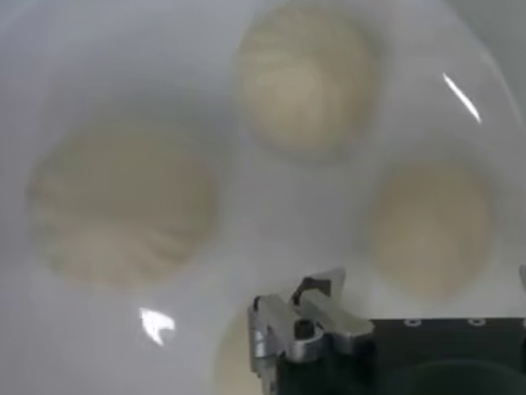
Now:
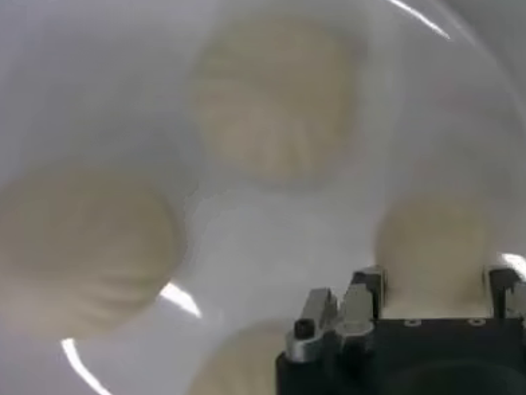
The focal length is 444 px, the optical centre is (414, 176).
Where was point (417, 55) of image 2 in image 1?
[430, 49]
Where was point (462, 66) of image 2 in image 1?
[467, 60]
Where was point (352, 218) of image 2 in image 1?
[371, 192]
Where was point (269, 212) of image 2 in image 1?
[297, 185]
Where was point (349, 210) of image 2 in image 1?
[369, 185]
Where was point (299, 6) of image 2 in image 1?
[330, 1]
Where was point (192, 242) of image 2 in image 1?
[225, 211]
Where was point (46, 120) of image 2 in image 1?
[95, 90]
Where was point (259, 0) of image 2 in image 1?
out of view
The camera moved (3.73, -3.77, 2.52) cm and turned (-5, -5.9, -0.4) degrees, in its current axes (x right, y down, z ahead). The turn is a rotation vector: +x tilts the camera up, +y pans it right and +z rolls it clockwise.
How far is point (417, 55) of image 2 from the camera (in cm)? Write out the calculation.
Same point in image 1: (430, 49)
Lens distortion: small
Without the rotation = (430, 49) rotated by (5, 5.9, 0.4) degrees = (478, 5)
Parallax in x = 478 − 417 = 61 px
Pixels from centre = 478 − 414 = 64 px
Depth = (focal length × move right − pixels from centre × move ahead) ÷ parallax = (444 × 3.73 − 64 × 2.52) ÷ 61 = (1656.12 − 161.28) ÷ 61 = 1494.84 ÷ 61 = 24.5 cm
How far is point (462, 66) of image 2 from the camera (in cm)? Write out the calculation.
Same point in image 1: (467, 60)
Lens distortion: small
Without the rotation = (467, 60) rotated by (5, 5.9, 0.4) degrees = (517, 15)
Parallax in x = 517 − 462 = 55 px
Pixels from centre = 517 − 414 = 103 px
Depth = (focal length × move right − pixels from centre × move ahead) ÷ parallax = (444 × 3.73 − 103 × 2.52) ÷ 55 = (1656.12 − 259.56) ÷ 55 = 1396.56 ÷ 55 = 25.4 cm
